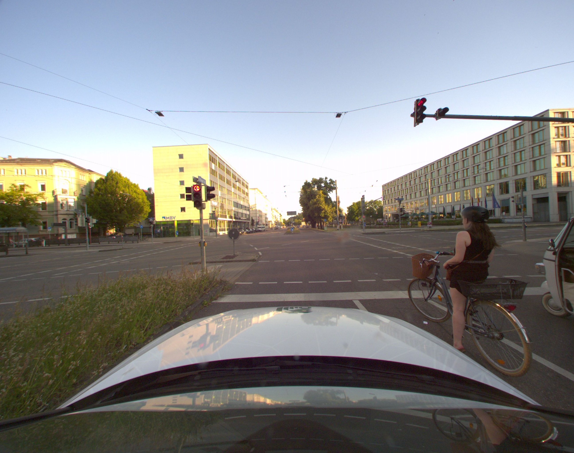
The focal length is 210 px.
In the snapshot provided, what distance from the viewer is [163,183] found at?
53.7 meters

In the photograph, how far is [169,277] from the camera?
469cm

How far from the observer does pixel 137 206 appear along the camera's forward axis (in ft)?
162

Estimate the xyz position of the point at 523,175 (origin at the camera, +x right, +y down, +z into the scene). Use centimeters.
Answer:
(5332, -1123, 4918)

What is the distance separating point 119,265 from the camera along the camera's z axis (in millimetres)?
11260

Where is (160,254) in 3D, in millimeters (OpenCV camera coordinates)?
(-9468, 2071, 15538)

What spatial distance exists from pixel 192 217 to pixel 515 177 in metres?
78.5

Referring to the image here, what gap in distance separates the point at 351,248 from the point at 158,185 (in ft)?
182

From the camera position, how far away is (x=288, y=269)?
7.92 meters

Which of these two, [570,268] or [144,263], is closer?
[570,268]

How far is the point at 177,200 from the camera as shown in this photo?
53553mm

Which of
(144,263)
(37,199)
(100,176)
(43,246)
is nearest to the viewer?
(144,263)

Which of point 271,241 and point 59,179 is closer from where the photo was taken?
point 271,241

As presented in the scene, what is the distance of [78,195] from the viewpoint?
4755 centimetres

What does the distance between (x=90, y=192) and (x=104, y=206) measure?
8.42 m

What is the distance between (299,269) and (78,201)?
62213 millimetres

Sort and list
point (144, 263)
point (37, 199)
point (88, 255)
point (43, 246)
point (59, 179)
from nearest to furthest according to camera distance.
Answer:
point (144, 263), point (88, 255), point (43, 246), point (37, 199), point (59, 179)

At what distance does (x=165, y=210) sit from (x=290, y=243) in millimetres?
47298

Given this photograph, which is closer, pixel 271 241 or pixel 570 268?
pixel 570 268

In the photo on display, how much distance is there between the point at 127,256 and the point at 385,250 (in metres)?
17.6

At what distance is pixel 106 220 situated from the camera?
44.2m

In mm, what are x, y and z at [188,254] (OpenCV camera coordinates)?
(-6788, 1931, 14217)

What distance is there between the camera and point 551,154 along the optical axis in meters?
43.8
